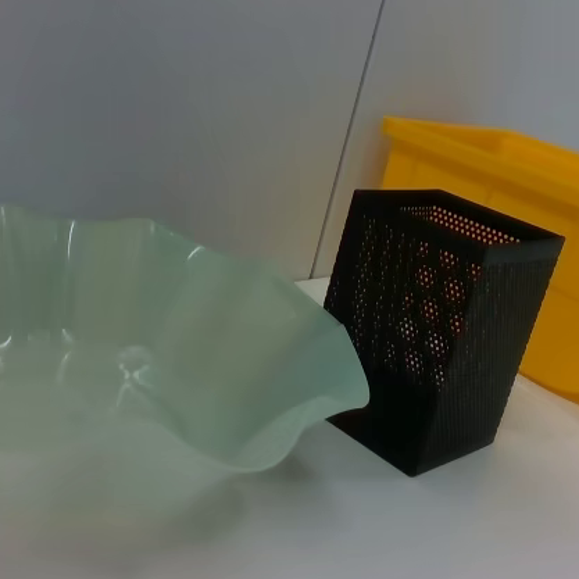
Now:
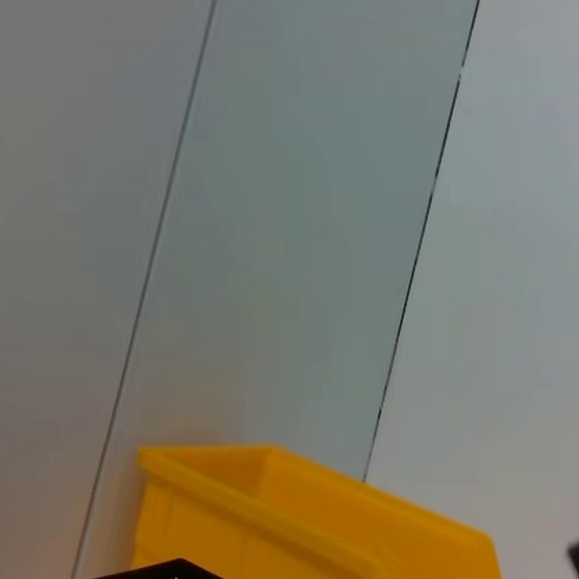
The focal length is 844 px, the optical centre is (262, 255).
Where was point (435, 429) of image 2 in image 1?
out of view
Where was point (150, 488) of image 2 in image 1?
[393, 155]
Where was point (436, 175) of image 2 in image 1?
out of view
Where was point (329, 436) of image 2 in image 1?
[562, 133]
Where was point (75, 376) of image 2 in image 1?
[330, 39]
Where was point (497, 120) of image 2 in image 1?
out of view
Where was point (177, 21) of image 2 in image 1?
out of view
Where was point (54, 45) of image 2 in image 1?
out of view
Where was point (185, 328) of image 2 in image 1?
[431, 0]
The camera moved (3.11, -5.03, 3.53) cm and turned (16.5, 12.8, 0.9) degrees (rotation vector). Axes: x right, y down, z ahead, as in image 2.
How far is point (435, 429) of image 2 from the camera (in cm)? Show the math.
In image 1: out of view, so can't triangulate
Estimated depth ≈ 83.7 cm
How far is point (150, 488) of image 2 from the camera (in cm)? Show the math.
In image 1: (393, 155)
Lens distortion: small
Corrected for the turn = (393, 155) rotated by (-16.5, -12.8, -0.9) degrees = (203, 400)
Disparity in y = 400 − 488 = -88 px
Pixels from centre = 400 − 255 = 145 px
Depth = (focal length × move down − pixels from centre × move ahead) ÷ disparity = (844 × (-5.03) − 145 × 3.53) ÷ (-88) = (-4245.32 − 511.85) ÷ (-88) = -4757.17 ÷ (-88) = 54.1 cm
